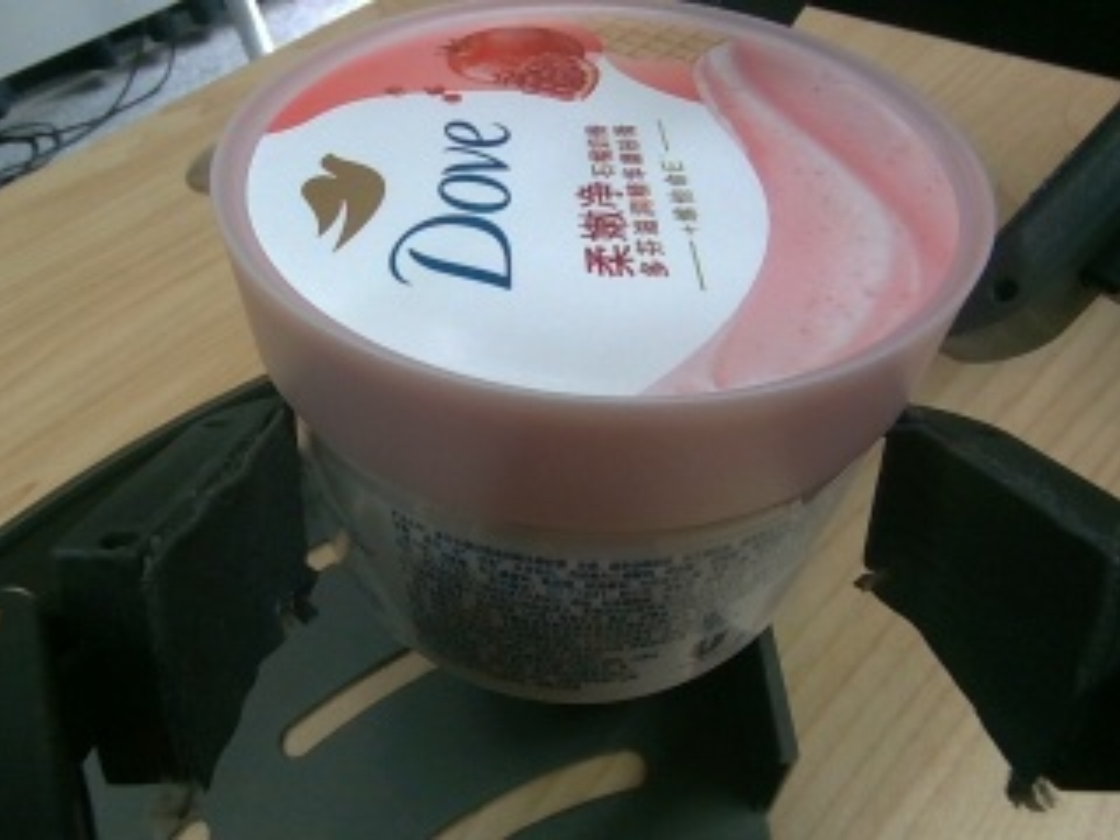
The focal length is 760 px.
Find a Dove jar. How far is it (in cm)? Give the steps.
Position in the image: (607, 222)
Endpoints: (243, 110), (842, 480)
Span in the image = sqrt((842 - 243)**2 + (480 - 110)**2) = 704 px
Real span ~ 7.7 cm
Distance from the camera = focal length * real span / span in the image = 760 * 7.7 / 704 = 8.3 cm
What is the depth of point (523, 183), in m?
0.082
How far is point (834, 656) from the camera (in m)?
0.172
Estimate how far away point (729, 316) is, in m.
0.071
